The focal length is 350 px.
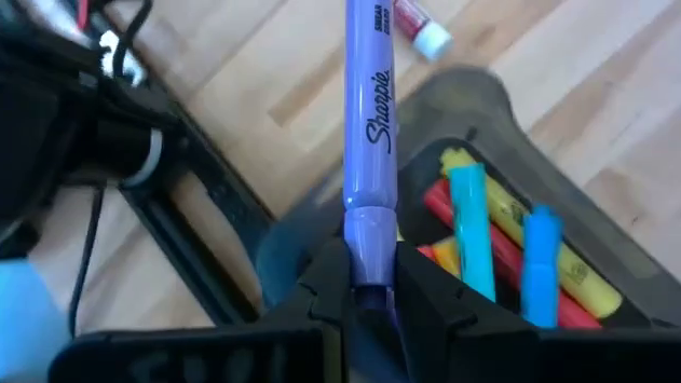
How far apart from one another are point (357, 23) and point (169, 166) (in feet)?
0.621

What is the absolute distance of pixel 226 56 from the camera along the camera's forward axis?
0.261 m

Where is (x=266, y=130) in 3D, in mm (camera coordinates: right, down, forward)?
(-53, -44, 250)

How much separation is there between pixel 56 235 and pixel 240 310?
0.625 feet

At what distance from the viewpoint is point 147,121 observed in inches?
8.58

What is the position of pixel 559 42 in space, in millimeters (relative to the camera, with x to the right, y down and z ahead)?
(133, -90, 209)

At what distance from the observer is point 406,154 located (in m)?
0.219

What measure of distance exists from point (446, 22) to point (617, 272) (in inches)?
7.18

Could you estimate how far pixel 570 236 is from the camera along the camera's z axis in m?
0.202

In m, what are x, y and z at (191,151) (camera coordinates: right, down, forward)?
(-0.104, -0.028, 0.243)

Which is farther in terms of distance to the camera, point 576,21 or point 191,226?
point 191,226

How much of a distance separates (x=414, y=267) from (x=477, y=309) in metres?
0.022

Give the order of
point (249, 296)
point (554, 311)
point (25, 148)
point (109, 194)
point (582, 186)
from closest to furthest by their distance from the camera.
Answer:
1. point (25, 148)
2. point (554, 311)
3. point (582, 186)
4. point (249, 296)
5. point (109, 194)

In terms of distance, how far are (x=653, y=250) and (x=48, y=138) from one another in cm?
30.0

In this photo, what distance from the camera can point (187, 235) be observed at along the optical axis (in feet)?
0.803

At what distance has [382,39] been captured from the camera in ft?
0.357

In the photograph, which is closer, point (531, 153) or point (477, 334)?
point (477, 334)

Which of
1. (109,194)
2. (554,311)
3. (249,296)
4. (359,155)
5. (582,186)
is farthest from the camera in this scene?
(109,194)

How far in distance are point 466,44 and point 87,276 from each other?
1.101ft

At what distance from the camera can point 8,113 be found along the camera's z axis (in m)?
0.122

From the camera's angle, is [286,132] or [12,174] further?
[286,132]

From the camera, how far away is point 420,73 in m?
0.227

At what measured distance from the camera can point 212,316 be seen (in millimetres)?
228
